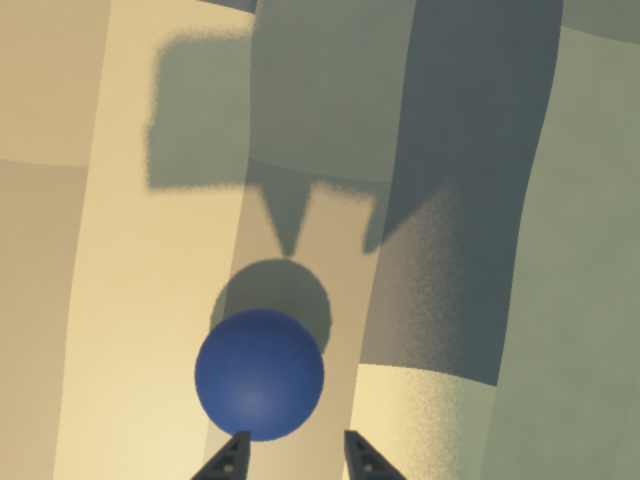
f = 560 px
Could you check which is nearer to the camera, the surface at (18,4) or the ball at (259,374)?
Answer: ball at (259,374)
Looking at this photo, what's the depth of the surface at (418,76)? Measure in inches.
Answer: 8.1
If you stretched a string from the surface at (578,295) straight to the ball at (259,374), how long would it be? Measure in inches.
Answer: 5.0
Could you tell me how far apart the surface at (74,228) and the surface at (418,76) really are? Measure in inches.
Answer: 5.3
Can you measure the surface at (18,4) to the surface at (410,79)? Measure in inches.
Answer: 5.5
